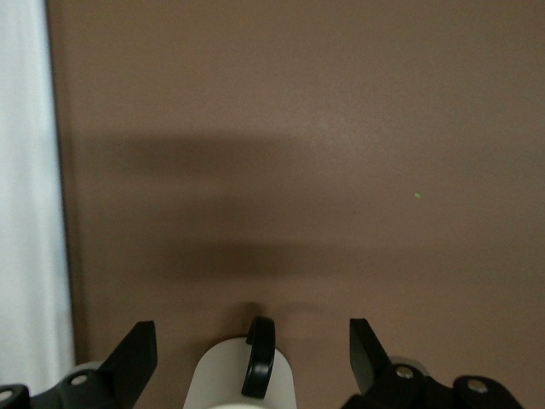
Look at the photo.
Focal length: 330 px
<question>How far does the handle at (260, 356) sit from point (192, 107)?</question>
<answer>approximately 19 cm</answer>
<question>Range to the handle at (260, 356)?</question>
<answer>approximately 22 cm</answer>
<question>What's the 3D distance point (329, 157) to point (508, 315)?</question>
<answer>approximately 21 cm</answer>
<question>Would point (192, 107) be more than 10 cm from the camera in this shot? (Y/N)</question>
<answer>Y</answer>
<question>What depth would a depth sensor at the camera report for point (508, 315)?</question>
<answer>approximately 29 cm</answer>
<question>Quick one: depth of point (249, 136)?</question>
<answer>approximately 26 cm</answer>
